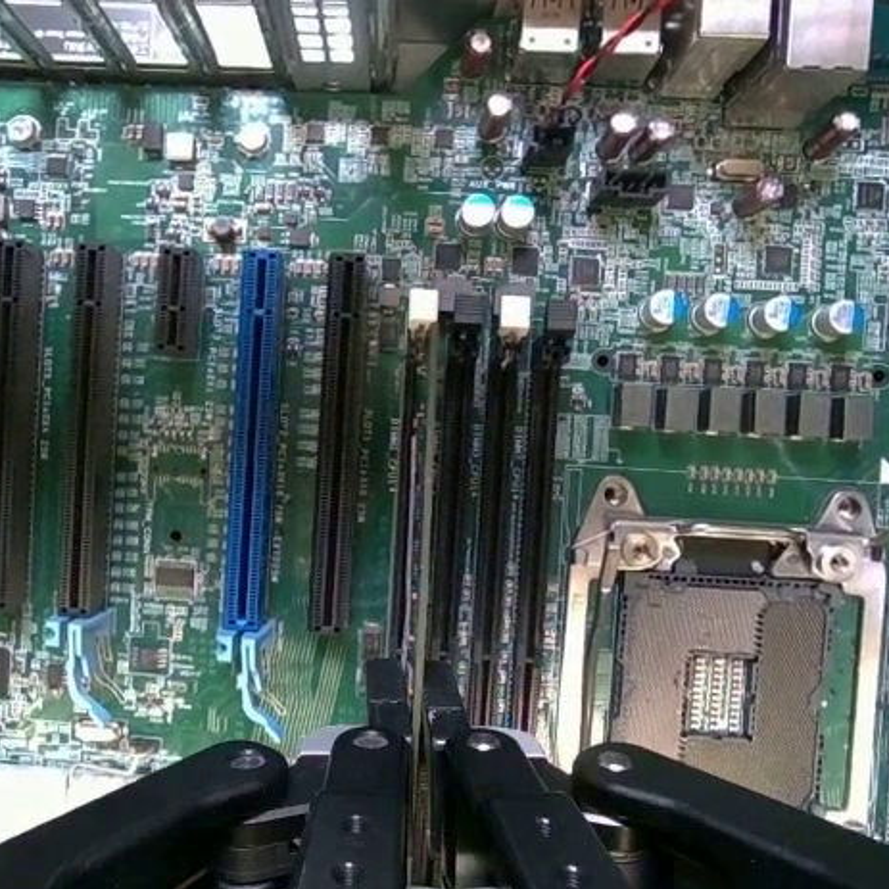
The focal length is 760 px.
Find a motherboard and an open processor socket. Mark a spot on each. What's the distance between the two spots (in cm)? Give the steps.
Motherboard: at (177, 536), depth ≈ 18.9 cm
Open processor socket: at (717, 663), depth ≈ 18.1 cm
Offset in the image plane ≈ 13.5 cm
Depth offset = 18.9 − 18.1 = 0.8 cm
Distance = √(offset in the image plane² + depth offset²) = √(13.5² + 0.8²) = 13.5 cm
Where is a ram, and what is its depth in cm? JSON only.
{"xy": [413, 536], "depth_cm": 18.4}
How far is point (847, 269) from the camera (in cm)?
18.0
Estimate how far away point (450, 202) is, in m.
0.185
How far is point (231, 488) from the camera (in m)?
0.181
